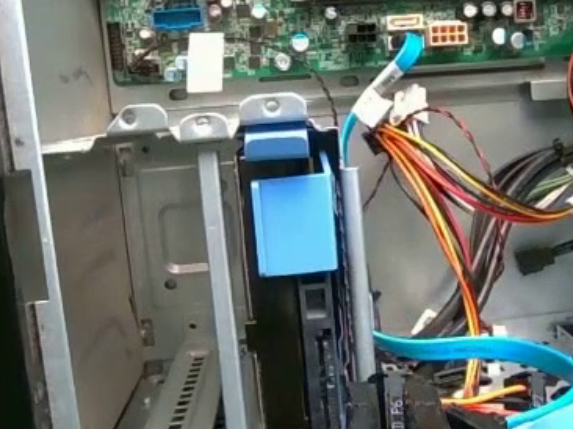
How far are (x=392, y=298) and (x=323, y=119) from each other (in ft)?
0.33

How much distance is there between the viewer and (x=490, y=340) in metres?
0.21

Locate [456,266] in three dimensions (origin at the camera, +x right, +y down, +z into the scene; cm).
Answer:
(7.1, 2.2, 25.5)

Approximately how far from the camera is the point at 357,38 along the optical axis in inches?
10.99

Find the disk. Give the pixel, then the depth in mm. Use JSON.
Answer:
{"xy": [293, 223], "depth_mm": 165}

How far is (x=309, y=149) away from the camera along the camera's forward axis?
15.6cm

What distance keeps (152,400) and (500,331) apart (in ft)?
0.59

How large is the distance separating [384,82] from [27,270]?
15.1 centimetres

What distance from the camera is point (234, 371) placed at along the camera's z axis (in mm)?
176

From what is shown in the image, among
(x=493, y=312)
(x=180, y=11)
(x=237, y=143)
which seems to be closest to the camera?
(x=237, y=143)

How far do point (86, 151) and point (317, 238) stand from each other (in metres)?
0.06

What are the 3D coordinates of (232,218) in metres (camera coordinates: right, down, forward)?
(-0.014, 0.001, 0.173)

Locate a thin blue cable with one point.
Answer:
(482, 348)

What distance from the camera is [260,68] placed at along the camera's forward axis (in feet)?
0.96

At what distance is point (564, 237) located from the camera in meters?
0.32

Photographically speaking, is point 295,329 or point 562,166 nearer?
point 295,329

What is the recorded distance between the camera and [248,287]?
0.17 metres

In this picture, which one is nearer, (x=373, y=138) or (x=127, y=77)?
(x=373, y=138)

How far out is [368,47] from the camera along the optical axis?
0.29 meters
